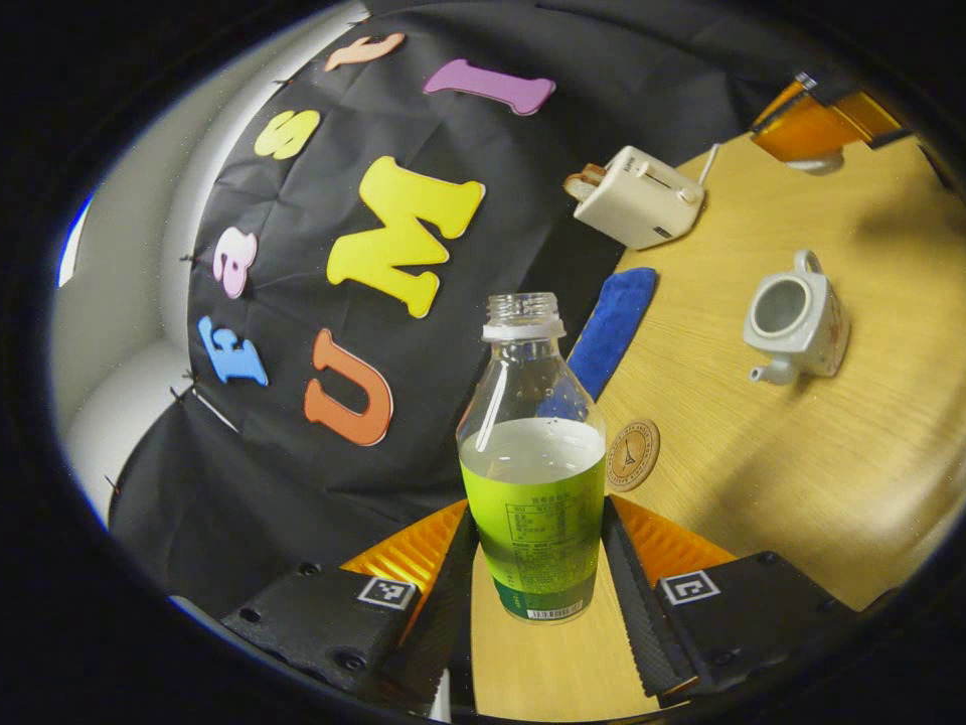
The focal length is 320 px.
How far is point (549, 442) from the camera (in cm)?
10.0
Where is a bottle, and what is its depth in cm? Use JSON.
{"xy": [531, 426], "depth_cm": 10.1}
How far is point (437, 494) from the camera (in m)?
0.797
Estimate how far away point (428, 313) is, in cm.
62.4
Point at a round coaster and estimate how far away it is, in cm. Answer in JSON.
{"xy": [635, 449], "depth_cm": 30.0}
